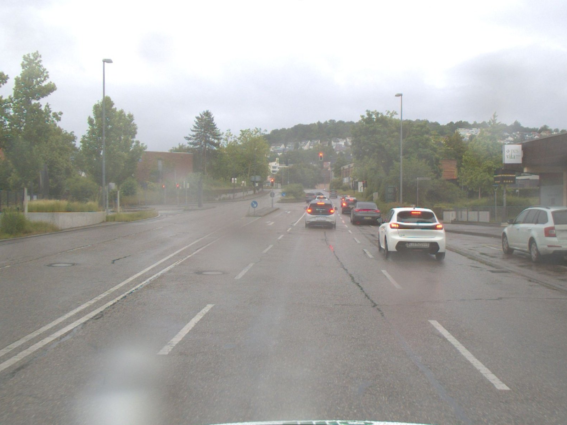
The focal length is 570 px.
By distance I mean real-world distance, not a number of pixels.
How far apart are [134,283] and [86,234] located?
1345cm

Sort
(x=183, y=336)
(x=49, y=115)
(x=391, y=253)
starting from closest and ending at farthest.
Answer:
1. (x=183, y=336)
2. (x=391, y=253)
3. (x=49, y=115)

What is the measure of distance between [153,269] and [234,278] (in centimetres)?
230

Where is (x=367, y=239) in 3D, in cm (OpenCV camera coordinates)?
(337, 104, 2280)

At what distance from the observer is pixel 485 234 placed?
25638mm

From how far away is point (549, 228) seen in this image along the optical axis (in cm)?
1463

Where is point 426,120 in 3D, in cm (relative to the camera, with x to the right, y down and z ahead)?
(1491, -915, 5928)

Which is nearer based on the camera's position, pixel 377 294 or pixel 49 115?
pixel 377 294

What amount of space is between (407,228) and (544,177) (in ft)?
51.8

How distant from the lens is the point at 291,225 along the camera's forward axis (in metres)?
32.6

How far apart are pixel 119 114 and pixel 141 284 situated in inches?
1446

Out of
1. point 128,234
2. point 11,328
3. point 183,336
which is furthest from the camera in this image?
point 128,234

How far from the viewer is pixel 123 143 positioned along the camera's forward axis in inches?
1540

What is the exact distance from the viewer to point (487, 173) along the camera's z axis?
61597 millimetres

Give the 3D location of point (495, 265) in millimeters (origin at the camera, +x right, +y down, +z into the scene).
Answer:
(5448, 1289, 14600)

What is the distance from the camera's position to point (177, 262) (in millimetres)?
14432

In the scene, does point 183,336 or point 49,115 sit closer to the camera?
point 183,336

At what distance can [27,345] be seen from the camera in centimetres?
617

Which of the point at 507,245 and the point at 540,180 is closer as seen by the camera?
the point at 507,245

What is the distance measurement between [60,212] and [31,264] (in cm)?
1439

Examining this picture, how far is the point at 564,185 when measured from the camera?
2594 centimetres

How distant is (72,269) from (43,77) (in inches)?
601

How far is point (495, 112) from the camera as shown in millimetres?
63495
